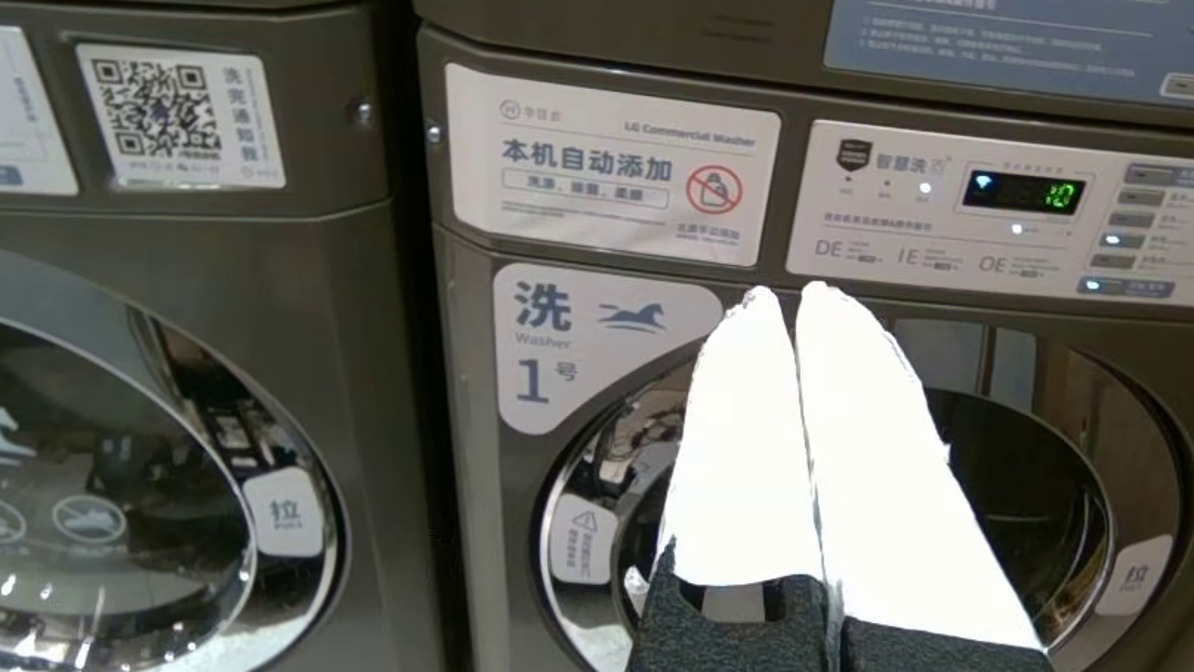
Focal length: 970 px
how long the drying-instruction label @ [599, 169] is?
Somewhere around 7.3 inches.
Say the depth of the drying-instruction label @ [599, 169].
Its depth is about 22.1 inches.
